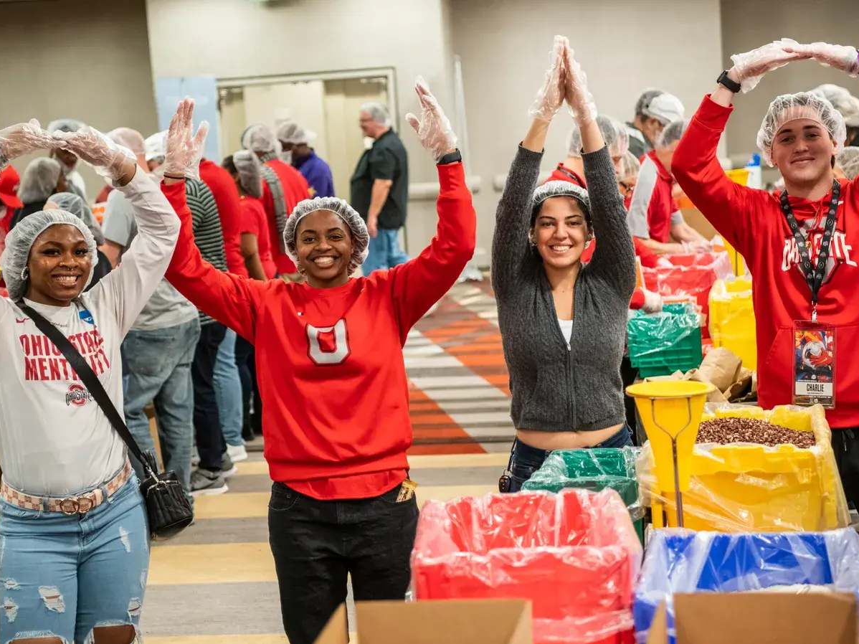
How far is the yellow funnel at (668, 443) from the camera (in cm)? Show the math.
Edges: (687, 380), (655, 525)
Real size ≈ 29.3 cm
Size in pixels = √((687 − 655)² + (525 − 380)²) = 148 px
Focal length ≈ 1110 px
Distance from the camera = focal length × real size ÷ size in pixels = 1110 × 29.3 ÷ 148 = 219.8 cm
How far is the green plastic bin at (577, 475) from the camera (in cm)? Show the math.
Edges: (521, 485), (643, 540)
Real size ≈ 30.9 cm
Size in pixels = √((643 − 521)² + (540 − 485)²) = 134 px
Distance from the camera = focal length × real size ÷ size in pixels = 1110 × 30.9 ÷ 134 = 256.0 cm
